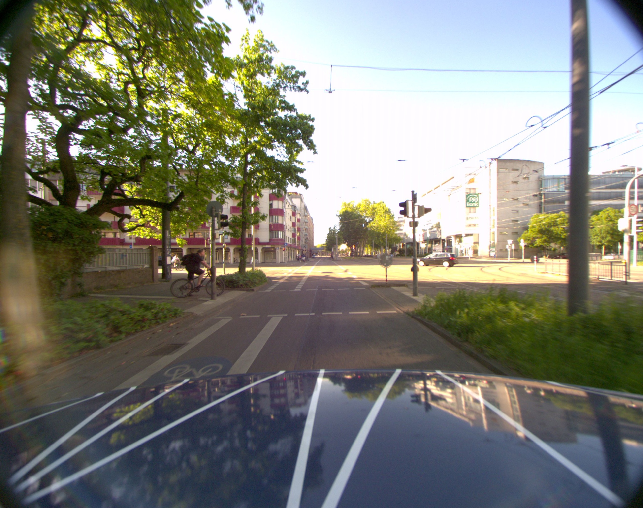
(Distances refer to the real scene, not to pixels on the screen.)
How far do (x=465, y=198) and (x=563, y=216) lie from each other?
19912 mm

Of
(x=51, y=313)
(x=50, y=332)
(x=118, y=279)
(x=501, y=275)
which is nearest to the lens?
(x=50, y=332)

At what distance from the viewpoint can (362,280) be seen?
13488 mm

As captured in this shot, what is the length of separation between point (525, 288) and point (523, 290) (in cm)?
70

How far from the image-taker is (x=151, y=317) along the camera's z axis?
541 cm

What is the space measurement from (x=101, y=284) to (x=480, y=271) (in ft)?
79.4

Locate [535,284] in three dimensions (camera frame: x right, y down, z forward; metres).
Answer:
(10.57, 1.41, 11.20)

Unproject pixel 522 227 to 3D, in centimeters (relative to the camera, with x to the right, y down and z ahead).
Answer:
(5086, -735, 5750)

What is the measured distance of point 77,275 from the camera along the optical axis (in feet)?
25.1

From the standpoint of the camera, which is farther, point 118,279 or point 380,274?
point 380,274

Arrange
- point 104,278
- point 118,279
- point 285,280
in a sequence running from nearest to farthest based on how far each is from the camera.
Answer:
point 104,278
point 118,279
point 285,280

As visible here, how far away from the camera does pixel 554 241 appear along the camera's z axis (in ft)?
165

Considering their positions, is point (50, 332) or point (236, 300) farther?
point (236, 300)

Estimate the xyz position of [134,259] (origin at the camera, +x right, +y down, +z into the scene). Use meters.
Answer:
(-8.64, 0.14, 10.36)

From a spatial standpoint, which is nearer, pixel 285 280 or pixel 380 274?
pixel 285 280

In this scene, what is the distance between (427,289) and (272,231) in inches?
1378

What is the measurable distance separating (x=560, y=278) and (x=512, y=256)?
55801 mm

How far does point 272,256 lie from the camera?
46.7m

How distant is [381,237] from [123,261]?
57258mm

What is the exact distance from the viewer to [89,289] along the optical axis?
8334mm

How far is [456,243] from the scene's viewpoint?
70986 millimetres

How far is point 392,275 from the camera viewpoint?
16153 mm

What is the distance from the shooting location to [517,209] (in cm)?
5750
